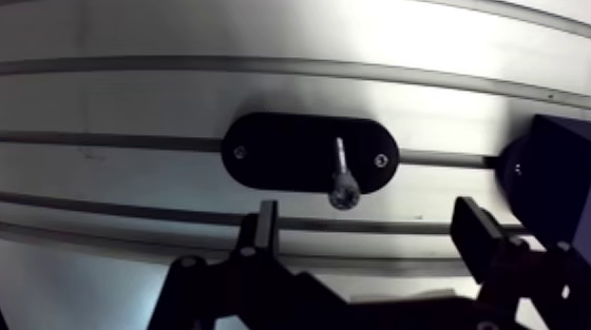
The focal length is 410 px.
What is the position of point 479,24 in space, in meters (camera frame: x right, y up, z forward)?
(0.110, 0.084, 0.214)

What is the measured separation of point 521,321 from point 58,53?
40.3cm

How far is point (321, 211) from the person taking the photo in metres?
0.256

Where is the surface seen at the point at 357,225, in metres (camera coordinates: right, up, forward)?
(0.041, -0.040, 0.265)

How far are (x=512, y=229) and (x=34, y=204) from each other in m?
0.359

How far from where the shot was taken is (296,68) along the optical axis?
0.760 ft

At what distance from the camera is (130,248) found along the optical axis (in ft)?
0.864

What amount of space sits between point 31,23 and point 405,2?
0.237 meters

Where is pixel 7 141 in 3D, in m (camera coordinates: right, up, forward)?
(-0.212, 0.017, 0.243)

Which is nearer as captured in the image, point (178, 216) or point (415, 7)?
point (415, 7)

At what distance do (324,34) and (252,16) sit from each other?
42mm

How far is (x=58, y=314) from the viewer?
0.919 feet

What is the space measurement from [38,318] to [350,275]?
0.883 feet

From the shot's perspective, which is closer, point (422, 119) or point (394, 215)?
point (422, 119)

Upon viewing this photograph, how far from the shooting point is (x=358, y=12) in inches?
8.46

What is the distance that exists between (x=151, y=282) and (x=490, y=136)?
248 millimetres

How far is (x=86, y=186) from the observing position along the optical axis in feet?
0.827

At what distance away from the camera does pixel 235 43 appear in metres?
0.221

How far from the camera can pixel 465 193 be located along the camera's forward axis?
0.252 metres

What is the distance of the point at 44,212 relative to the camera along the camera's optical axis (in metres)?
0.261
